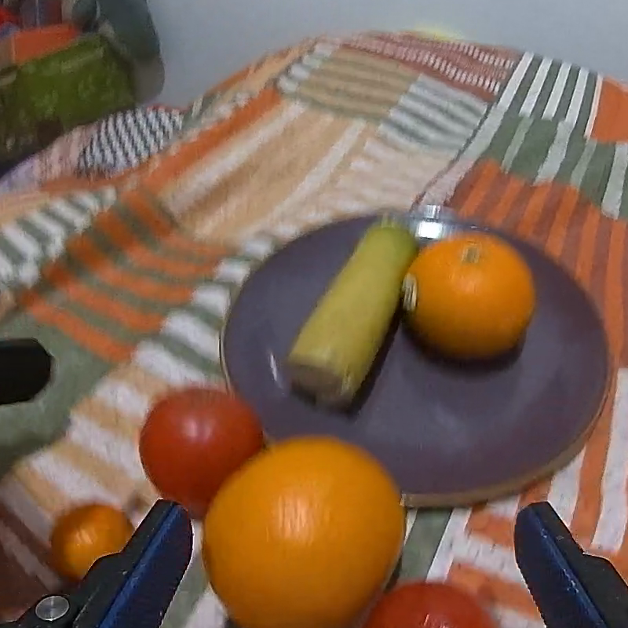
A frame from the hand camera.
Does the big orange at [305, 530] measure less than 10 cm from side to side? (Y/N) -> Y
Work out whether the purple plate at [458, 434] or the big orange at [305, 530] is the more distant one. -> The purple plate
